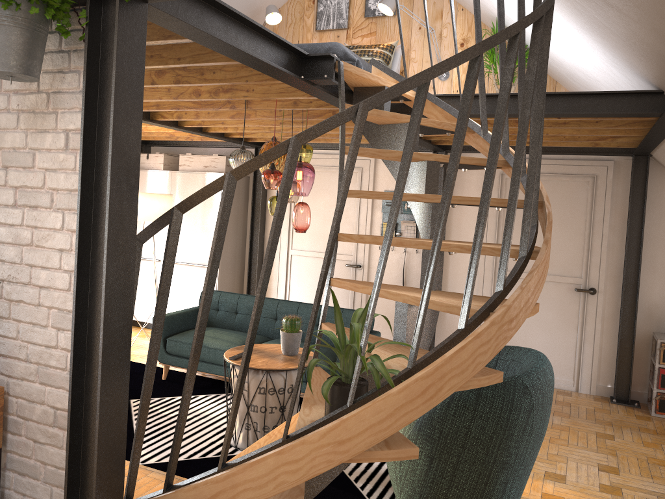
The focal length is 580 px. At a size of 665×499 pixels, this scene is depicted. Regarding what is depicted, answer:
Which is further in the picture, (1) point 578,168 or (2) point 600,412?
(1) point 578,168

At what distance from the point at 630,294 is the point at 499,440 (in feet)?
11.0

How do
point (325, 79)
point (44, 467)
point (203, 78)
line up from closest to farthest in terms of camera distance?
point (44, 467)
point (325, 79)
point (203, 78)

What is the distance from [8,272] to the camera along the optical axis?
2168mm

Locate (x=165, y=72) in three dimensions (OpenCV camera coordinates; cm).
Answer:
(-102, -93, 351)

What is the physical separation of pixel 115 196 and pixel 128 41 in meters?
0.51

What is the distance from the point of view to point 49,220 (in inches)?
81.8

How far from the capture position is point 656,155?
520cm

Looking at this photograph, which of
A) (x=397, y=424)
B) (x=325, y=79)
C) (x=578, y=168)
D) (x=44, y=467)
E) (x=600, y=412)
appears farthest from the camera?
(x=578, y=168)

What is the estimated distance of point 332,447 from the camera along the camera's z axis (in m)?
1.91

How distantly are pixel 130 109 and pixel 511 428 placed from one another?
227 cm

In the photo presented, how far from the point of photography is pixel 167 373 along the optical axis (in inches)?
217

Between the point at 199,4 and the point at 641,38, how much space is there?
215cm

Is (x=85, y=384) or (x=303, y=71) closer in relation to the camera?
(x=85, y=384)

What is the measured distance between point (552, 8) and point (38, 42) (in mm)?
2085

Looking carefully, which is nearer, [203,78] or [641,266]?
[203,78]

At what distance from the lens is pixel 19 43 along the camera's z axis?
1832 mm

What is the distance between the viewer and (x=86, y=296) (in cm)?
194

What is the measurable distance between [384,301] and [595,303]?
86.4 inches

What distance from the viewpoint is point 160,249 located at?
709cm

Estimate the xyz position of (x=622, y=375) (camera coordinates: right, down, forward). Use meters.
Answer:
(2.78, 1.44, 5.51)

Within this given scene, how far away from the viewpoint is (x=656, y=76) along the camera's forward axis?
10.6 ft

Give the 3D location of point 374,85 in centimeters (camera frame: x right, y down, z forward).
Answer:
(25, -83, 344)
